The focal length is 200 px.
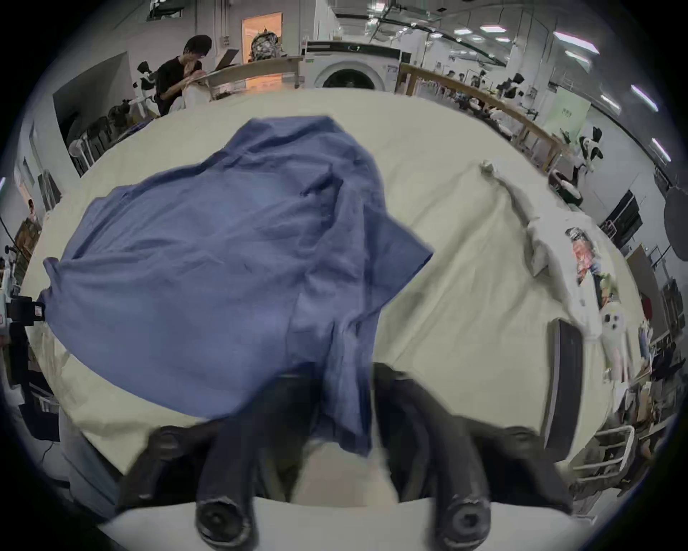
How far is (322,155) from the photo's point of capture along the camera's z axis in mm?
195

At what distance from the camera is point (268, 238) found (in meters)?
0.15

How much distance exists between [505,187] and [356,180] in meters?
0.29

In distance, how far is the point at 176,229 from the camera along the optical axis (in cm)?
15.1

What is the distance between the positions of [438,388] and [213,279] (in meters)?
0.19

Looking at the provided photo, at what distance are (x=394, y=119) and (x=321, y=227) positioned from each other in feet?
1.33

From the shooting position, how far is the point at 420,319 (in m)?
0.15

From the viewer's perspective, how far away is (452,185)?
0.802 ft

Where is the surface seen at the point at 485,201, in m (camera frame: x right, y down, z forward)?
(0.203, -0.106, 0.235)

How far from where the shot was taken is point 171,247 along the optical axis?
0.14 metres

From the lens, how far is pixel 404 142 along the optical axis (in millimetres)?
300

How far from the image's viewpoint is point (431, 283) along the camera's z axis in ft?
0.55

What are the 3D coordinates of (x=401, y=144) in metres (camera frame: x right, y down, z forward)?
(0.100, -0.225, 0.295)

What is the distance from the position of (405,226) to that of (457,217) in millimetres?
75

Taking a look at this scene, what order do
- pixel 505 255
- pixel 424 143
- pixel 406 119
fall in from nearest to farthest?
pixel 505 255
pixel 424 143
pixel 406 119

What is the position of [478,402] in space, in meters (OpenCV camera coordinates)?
(0.110, 0.104, 0.122)

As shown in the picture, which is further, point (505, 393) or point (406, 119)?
point (406, 119)

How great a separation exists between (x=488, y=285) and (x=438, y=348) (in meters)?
0.09

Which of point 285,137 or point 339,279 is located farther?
point 285,137

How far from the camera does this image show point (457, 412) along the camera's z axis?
11.9 centimetres

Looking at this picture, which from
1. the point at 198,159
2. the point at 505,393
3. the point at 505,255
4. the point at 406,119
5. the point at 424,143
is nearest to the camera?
the point at 505,393

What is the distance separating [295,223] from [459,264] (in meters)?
0.16

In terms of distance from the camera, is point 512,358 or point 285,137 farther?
point 285,137
